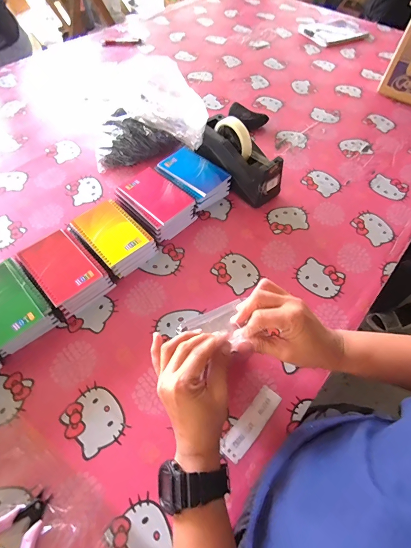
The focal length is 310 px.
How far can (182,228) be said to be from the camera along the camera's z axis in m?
0.602

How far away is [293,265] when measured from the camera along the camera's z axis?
0.568 m

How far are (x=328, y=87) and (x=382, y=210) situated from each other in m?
0.501

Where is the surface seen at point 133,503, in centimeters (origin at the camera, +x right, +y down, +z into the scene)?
(-8.8, 28.0, 37.2)

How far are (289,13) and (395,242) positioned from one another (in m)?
1.188

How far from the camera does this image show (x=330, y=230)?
0.615 metres

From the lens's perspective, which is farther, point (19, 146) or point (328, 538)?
point (19, 146)

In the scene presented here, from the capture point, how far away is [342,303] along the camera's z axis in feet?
1.737

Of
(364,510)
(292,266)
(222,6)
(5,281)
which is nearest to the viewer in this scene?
(364,510)

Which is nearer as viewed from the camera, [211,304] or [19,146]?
[211,304]

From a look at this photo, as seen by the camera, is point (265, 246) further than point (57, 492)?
Yes

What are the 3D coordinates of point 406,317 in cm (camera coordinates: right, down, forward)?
(90.8, 19.7, 138.5)

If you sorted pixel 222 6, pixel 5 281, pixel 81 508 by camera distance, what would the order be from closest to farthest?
pixel 81 508, pixel 5 281, pixel 222 6

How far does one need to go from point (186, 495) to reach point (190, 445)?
3.9 centimetres

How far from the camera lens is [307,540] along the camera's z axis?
20.6 centimetres

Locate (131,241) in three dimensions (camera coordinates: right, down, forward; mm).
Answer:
(-127, -55, 523)

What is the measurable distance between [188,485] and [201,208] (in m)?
0.490

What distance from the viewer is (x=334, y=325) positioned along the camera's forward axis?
511 mm

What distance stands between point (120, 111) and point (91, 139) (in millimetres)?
115

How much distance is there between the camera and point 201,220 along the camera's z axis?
62.2 cm

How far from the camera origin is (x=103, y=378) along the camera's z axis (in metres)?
0.449

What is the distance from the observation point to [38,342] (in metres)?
0.474

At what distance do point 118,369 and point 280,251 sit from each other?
35.4 cm
